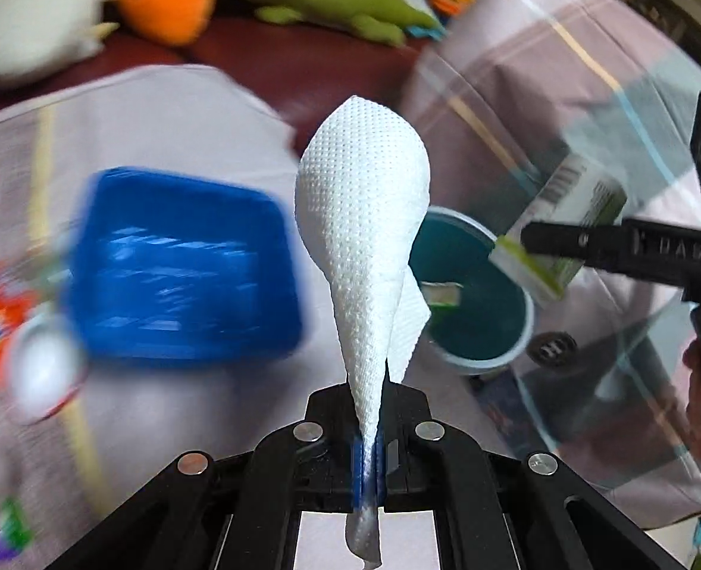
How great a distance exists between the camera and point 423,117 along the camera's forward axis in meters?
0.464

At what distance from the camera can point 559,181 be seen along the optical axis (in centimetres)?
18.3

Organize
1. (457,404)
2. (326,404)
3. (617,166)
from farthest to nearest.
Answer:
(617,166), (457,404), (326,404)

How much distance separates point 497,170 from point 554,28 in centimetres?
24.0

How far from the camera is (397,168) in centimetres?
11.0

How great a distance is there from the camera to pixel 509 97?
1.322ft

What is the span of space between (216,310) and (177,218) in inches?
2.79

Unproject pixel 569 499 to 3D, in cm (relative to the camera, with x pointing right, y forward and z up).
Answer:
(4.3, 5.4, -4.4)

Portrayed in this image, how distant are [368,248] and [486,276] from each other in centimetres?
46.1

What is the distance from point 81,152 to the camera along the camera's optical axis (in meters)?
0.277

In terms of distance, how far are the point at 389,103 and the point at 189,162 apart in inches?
19.10

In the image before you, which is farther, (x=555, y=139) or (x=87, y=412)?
(x=555, y=139)

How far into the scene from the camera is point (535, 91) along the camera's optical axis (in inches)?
15.02

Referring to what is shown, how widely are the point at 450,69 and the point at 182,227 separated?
16.11 inches

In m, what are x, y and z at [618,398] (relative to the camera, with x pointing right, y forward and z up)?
(0.391, 0.413, -0.173)

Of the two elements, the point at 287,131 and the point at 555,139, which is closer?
the point at 555,139

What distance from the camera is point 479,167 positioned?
473mm

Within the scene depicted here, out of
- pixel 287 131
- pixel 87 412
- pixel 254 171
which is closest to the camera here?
pixel 87 412

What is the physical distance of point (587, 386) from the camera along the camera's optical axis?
17.73 inches

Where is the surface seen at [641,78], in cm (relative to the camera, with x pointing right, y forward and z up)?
(40.5, 32.7, 28.4)

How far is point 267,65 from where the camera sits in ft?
1.964

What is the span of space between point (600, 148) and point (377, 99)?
430mm

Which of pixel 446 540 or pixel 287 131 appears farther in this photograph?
pixel 287 131
